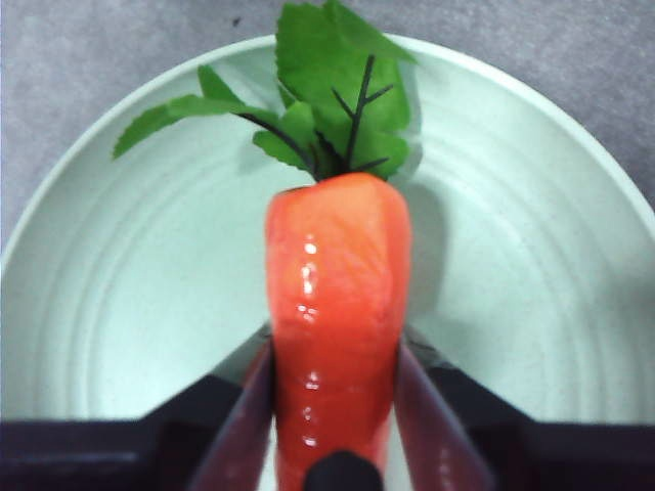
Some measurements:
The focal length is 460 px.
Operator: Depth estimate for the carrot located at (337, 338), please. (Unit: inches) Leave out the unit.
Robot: 4.1
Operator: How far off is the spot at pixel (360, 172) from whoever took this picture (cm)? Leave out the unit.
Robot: 12.6
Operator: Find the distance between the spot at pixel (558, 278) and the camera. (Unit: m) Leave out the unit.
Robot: 0.129
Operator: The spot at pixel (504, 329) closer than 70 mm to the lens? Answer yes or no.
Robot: No.
